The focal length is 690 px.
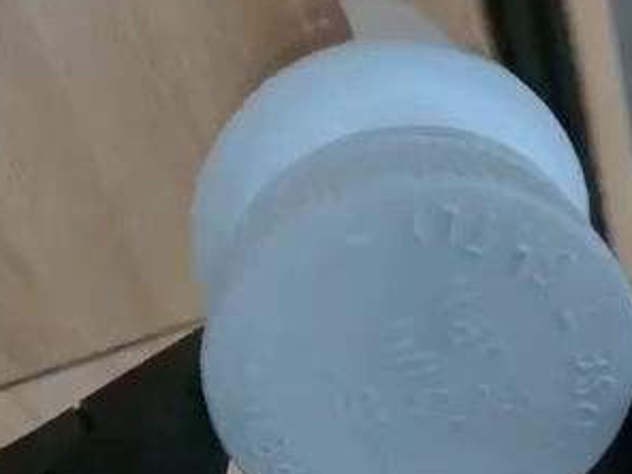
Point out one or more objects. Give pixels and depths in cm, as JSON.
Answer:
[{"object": "white-capped bottle", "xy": [411, 351], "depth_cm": 8.0}]

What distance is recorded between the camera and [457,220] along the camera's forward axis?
74 millimetres

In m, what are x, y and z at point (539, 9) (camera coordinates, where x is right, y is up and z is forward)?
(0.074, 0.075, 0.225)

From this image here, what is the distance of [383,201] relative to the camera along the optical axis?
73 mm

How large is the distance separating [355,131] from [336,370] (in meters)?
0.031

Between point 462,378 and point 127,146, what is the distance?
17.0 centimetres

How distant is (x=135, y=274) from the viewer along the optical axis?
0.245 metres

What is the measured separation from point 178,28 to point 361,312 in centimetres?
15.9

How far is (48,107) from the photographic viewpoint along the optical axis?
0.218m

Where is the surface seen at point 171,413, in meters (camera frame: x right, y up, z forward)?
(-0.015, -0.019, 0.076)

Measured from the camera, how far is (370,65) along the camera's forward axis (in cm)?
10.1

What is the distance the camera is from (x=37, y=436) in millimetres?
69

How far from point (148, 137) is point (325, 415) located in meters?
0.161

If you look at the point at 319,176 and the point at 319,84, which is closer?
the point at 319,176

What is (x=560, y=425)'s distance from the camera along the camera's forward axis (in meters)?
0.084

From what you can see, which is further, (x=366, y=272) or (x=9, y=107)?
(x=9, y=107)

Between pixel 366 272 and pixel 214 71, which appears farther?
pixel 214 71

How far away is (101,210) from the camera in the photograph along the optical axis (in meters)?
0.234
